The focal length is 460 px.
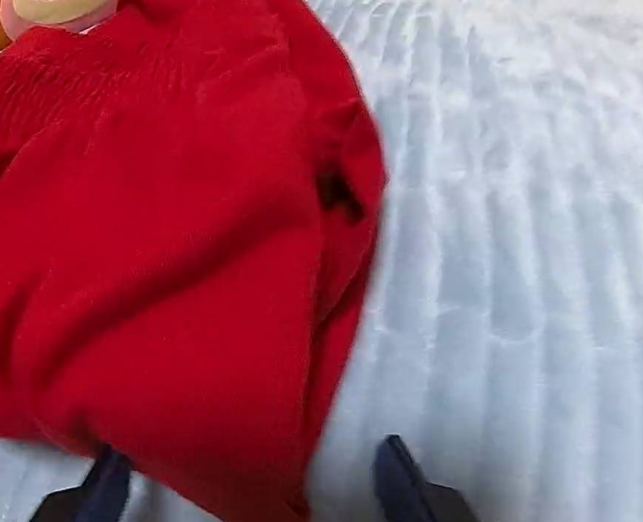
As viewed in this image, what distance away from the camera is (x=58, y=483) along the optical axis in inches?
4.83

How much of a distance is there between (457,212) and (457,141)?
0.05 m

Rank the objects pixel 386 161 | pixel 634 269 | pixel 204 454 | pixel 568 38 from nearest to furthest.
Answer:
pixel 204 454
pixel 634 269
pixel 386 161
pixel 568 38

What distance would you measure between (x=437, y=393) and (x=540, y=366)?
34 mm

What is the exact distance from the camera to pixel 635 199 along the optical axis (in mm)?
161

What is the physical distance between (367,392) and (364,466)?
0.072 feet

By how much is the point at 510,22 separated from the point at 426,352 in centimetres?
29.9

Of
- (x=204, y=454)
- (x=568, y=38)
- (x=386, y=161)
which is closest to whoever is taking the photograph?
(x=204, y=454)

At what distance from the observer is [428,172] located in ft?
0.62

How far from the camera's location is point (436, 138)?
0.668 ft

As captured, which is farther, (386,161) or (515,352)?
(386,161)

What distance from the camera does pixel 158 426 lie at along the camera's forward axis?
0.311 feet

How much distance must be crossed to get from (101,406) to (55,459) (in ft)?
0.21

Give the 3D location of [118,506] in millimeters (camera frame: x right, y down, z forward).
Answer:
(-47, 57, 88)

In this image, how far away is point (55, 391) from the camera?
0.10 m

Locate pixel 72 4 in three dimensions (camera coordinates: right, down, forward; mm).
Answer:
(-411, -478, 631)

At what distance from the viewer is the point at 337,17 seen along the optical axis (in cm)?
35.1

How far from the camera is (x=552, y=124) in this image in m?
0.20

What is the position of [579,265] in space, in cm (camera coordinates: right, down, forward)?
(9.3, -0.2, 14.5)

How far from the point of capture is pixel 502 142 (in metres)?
0.20

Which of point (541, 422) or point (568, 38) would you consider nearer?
point (541, 422)

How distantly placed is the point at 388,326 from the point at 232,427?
63mm

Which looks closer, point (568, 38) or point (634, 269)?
point (634, 269)
